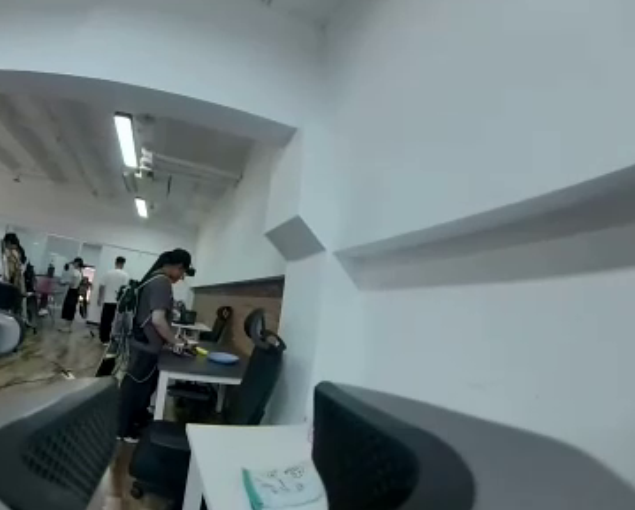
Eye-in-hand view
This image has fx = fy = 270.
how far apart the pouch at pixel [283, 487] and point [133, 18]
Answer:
About 2.17 metres apart.
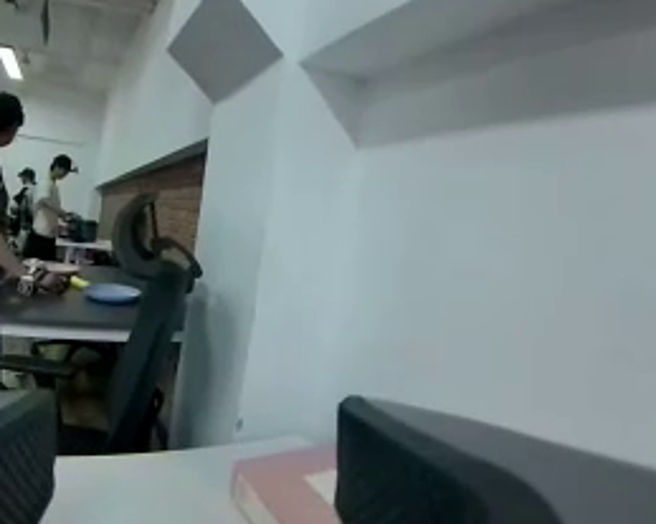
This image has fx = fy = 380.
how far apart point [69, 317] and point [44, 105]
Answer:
About 3.80 metres apart.
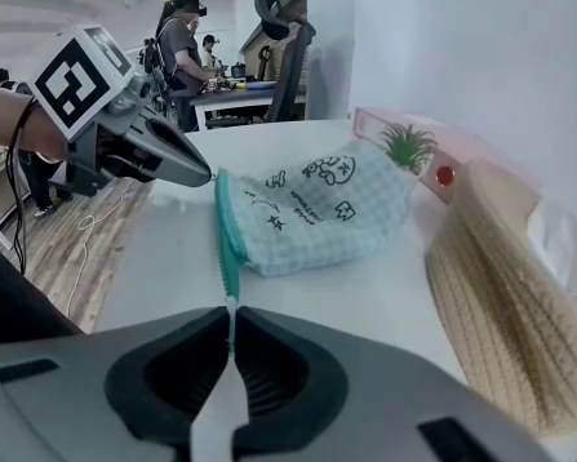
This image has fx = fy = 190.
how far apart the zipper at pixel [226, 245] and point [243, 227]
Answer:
About 0.02 metres apart.
